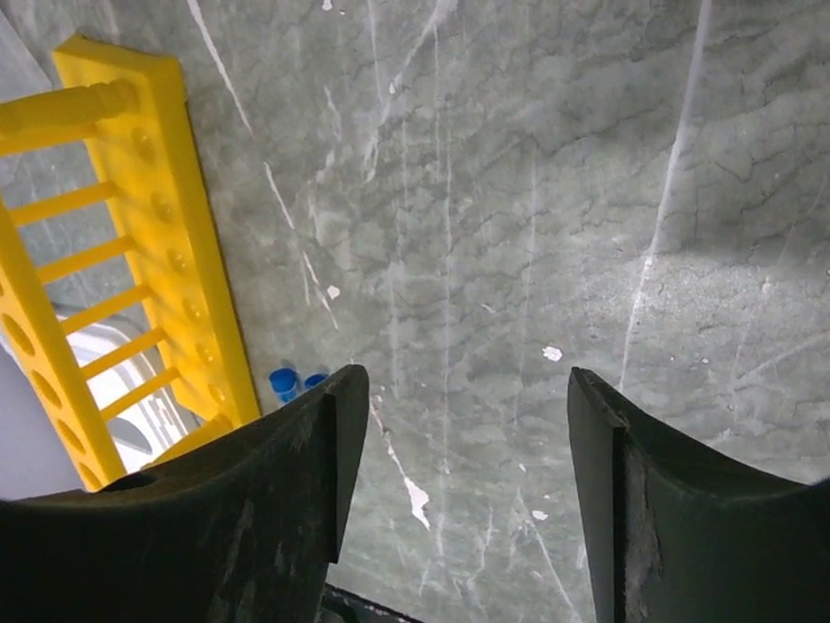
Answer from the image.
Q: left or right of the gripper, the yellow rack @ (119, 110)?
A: left
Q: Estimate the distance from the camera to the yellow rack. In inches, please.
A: 9.6
